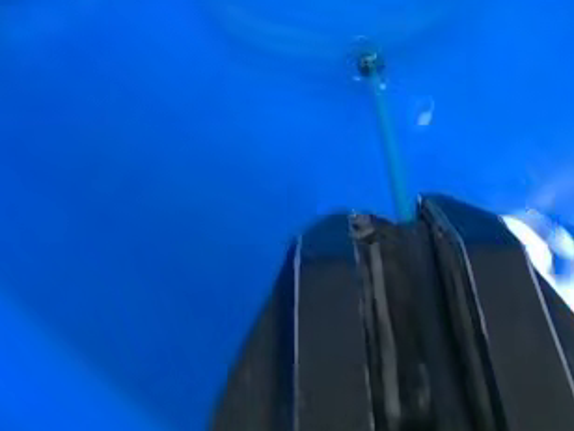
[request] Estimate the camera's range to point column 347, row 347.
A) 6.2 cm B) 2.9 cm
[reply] A
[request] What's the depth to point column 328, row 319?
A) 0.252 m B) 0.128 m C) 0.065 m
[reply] C
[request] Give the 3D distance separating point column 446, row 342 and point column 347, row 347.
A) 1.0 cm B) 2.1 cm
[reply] A
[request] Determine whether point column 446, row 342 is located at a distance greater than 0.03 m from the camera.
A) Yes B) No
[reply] A
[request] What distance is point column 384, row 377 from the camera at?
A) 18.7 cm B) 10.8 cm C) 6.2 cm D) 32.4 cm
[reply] C
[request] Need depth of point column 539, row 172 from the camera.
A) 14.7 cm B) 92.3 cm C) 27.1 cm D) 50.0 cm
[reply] A
